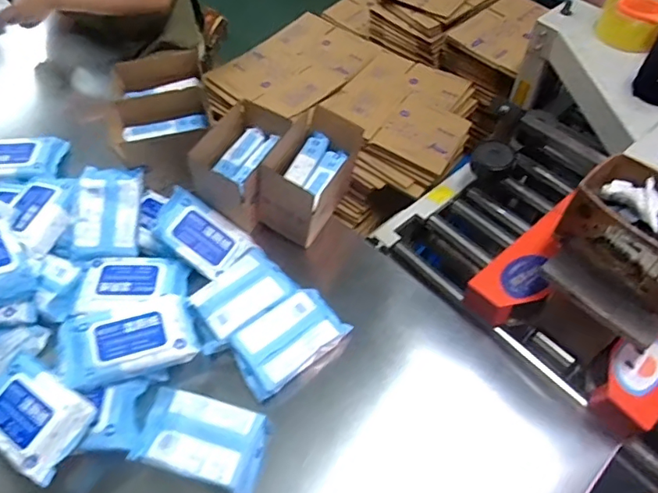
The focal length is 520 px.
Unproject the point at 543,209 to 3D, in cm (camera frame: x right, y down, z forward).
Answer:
(43.4, -7.5, 105.0)

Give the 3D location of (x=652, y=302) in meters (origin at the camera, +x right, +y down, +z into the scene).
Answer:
(0.458, 0.079, 0.739)

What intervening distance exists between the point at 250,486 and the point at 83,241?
48.5 cm

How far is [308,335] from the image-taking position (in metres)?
0.775

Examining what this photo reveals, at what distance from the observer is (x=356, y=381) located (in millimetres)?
798

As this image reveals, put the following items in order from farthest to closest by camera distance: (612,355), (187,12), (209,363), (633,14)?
(187,12)
(633,14)
(209,363)
(612,355)

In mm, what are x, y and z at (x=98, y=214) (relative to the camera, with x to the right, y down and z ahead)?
(-393, -54, 879)

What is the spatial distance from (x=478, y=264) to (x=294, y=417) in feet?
1.459

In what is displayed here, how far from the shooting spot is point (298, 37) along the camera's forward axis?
4.681 ft

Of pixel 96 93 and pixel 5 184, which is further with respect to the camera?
pixel 96 93

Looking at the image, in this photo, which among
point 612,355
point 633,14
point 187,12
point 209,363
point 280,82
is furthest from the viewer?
point 187,12

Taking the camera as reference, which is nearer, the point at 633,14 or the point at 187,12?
the point at 633,14

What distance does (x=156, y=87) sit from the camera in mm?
1029

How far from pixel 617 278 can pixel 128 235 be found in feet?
2.571

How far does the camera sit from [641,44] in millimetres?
1002

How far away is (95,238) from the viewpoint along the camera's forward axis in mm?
871

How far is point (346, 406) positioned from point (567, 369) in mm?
363

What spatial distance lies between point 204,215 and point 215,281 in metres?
0.123

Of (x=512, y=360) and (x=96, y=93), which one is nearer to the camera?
(x=512, y=360)

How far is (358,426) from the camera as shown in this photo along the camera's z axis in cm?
77.0

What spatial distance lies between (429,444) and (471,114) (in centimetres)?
86.7

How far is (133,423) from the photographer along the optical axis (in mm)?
722

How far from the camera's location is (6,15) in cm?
122.4
